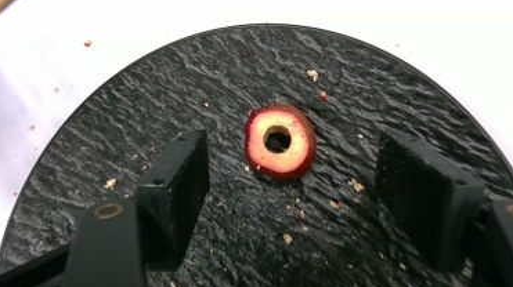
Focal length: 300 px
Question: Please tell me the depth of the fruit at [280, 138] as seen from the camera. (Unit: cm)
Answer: 12.1 centimetres.

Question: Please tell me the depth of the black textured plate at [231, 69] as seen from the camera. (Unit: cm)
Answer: 13.9 centimetres.

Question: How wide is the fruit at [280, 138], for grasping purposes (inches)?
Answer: I'd put it at 1.1 inches.

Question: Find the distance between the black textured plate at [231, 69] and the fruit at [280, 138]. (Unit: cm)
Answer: Somewhere around 4.2 centimetres.

